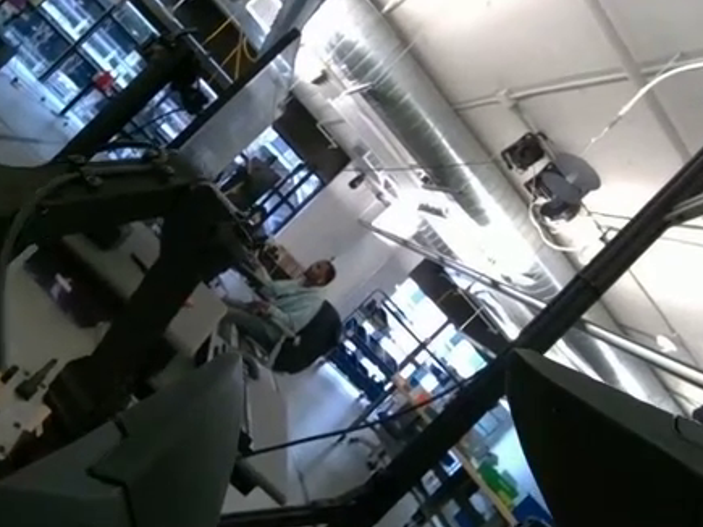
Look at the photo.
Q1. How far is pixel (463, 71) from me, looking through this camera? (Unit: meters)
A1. Approx. 4.07 meters.

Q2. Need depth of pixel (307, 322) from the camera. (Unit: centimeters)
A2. Approx. 405 centimeters.

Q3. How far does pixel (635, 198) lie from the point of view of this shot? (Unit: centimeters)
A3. Approx. 358 centimeters.

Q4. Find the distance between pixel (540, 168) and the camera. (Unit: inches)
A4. Approx. 158 inches.

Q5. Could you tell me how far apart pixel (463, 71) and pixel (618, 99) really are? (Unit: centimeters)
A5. Approx. 129 centimeters.

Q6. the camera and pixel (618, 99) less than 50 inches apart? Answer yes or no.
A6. No.

